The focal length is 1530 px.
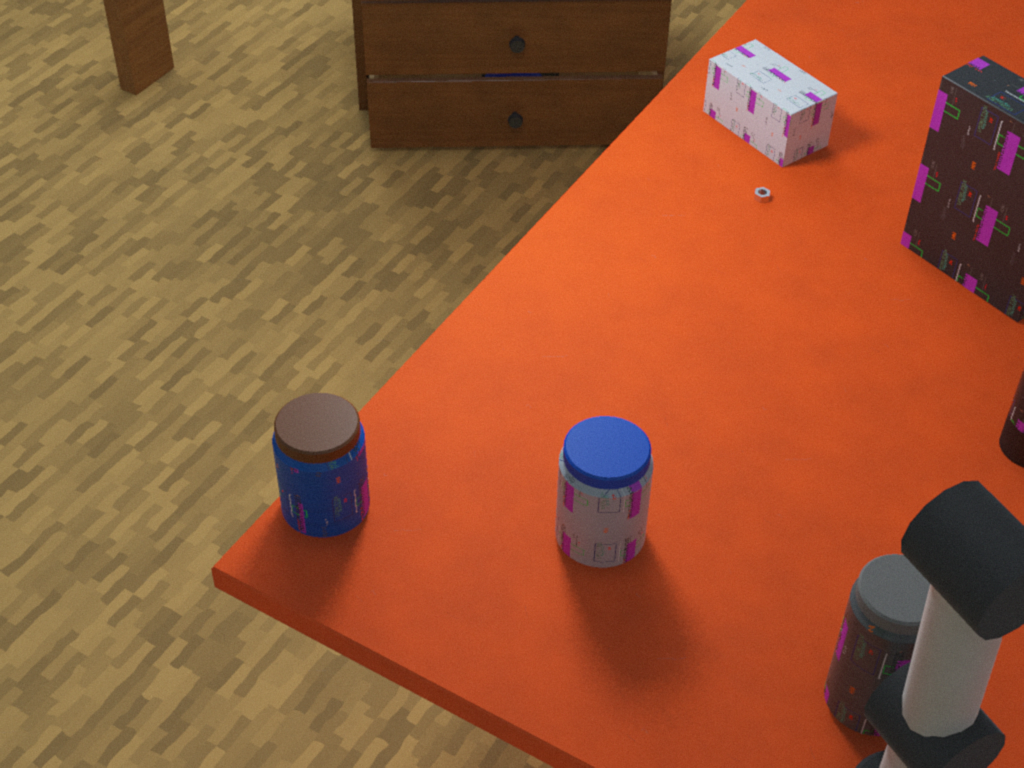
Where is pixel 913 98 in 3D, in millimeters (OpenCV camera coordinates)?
(485, -345, 1851)

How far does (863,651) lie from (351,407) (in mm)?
469

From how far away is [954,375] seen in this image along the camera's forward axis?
1513 millimetres

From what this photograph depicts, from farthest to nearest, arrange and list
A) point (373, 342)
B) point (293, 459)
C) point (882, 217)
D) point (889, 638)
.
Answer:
1. point (373, 342)
2. point (882, 217)
3. point (293, 459)
4. point (889, 638)

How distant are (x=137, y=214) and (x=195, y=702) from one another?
1.02 metres

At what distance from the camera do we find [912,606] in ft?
3.69

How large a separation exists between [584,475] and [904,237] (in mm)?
579

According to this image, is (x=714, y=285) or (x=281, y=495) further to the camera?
(x=714, y=285)

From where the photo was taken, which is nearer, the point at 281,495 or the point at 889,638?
the point at 889,638

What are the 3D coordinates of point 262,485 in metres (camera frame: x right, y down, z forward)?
(-0.360, 0.147, 2.213)

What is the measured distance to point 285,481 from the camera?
131.3cm

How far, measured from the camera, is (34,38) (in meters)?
3.04

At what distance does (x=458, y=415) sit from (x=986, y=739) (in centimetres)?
60.4

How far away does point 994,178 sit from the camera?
150.8 cm

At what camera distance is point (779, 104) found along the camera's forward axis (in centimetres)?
171.0

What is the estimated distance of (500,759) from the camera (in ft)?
6.24

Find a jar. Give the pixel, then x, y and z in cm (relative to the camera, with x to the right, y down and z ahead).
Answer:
(603, 491), at (7.5, 8.9, 126.5)

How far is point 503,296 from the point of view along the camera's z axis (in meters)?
1.59
